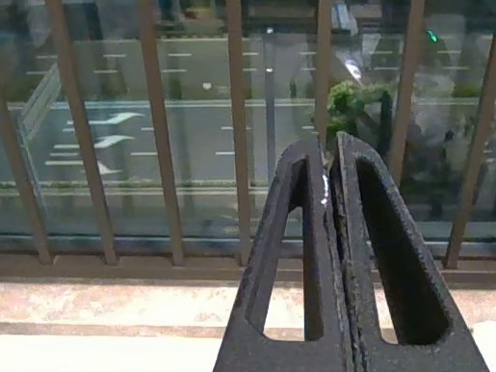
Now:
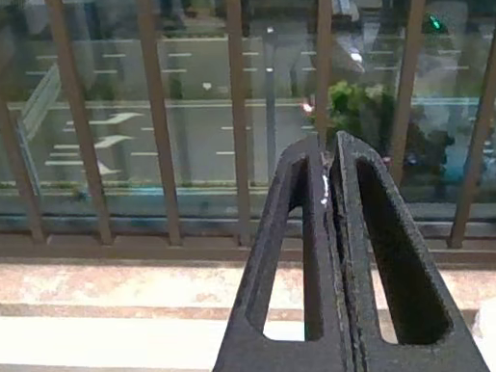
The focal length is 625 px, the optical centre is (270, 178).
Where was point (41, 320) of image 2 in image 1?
[48, 337]
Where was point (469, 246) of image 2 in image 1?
[464, 266]
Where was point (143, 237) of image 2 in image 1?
[146, 257]
